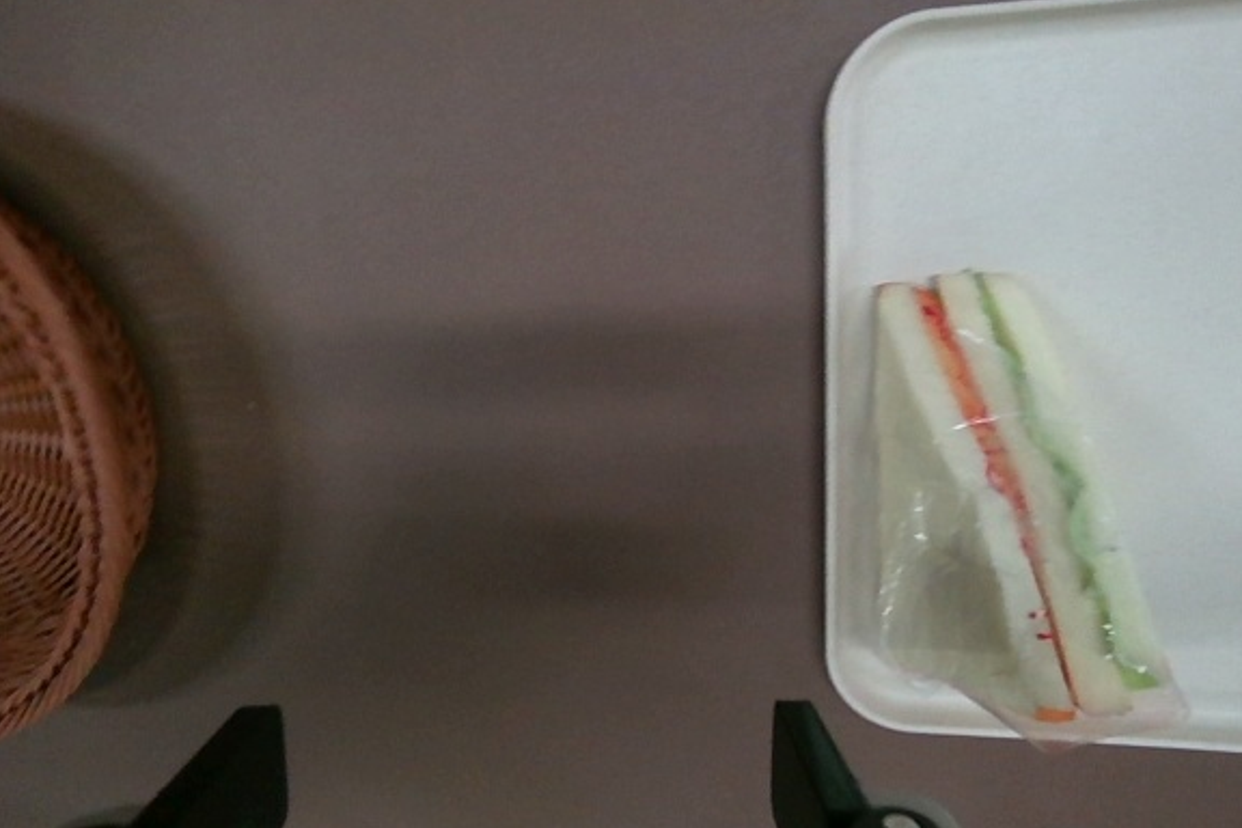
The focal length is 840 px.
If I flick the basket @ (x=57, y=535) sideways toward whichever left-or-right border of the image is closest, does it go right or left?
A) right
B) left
B
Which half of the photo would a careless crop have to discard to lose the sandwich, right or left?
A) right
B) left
A
